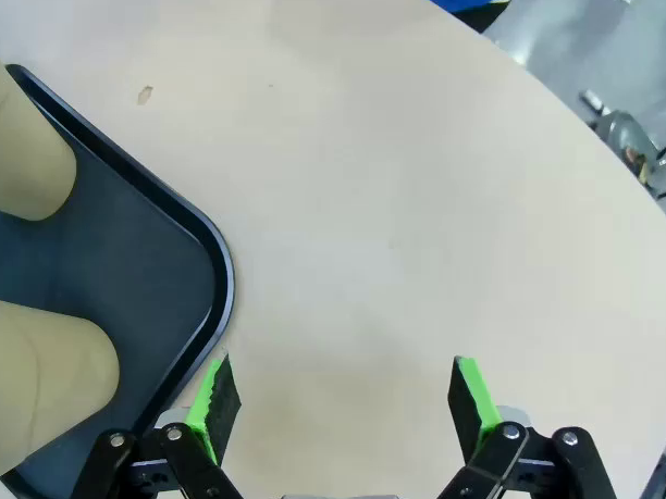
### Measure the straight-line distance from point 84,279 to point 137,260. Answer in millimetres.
Somewhere around 43 mm.

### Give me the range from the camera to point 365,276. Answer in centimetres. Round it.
Its depth is about 26 cm.

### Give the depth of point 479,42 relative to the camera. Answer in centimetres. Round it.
That's 31 cm.

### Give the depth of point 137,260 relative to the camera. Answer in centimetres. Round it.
About 23 cm from the camera.

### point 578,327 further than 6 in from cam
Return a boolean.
True

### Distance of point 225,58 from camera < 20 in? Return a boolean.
True

